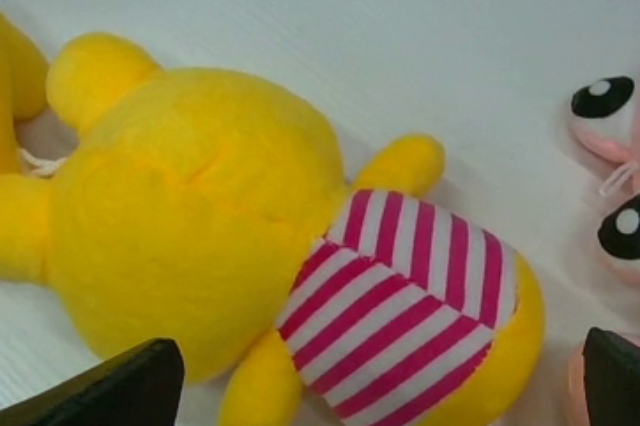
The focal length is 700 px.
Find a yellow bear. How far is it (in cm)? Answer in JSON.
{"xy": [202, 220], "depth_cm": 21.9}
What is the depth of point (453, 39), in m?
0.329
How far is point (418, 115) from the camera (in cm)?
31.9
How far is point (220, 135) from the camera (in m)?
0.228
